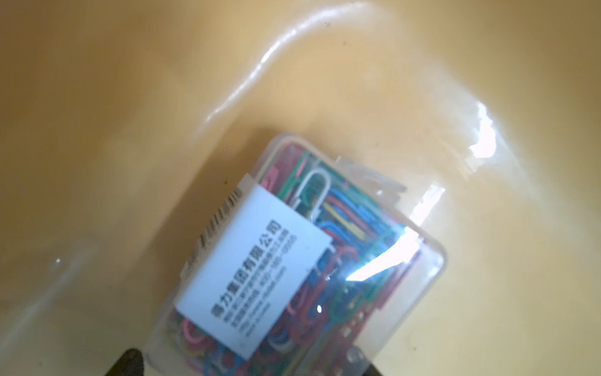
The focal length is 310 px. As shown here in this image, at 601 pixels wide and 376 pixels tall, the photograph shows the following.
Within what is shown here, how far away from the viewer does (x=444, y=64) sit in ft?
0.297

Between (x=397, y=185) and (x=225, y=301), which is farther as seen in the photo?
(x=397, y=185)

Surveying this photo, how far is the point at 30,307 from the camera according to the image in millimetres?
92

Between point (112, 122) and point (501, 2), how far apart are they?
112mm

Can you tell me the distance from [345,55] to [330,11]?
11 mm

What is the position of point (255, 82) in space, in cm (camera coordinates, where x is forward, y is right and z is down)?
(8.5, -1.3, -2.8)

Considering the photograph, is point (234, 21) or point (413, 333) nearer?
point (234, 21)

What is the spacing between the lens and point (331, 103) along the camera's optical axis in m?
0.089

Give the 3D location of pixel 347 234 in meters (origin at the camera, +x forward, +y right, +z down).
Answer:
(0.075, 0.010, 0.010)

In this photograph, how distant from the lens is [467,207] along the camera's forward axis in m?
0.100

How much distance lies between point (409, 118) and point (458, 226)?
0.109ft

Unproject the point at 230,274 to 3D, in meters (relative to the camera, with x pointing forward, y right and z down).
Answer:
(0.072, -0.017, 0.019)

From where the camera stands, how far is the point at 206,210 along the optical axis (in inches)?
3.63

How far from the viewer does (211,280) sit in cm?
7.1

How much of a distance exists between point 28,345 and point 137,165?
2.92 inches

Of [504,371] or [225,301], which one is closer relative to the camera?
[225,301]

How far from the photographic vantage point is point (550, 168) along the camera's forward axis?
0.329 feet

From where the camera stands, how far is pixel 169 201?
0.092 metres

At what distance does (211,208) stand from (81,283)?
52mm

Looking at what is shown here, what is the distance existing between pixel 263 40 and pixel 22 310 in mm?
116

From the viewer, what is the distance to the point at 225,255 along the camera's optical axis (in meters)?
0.071
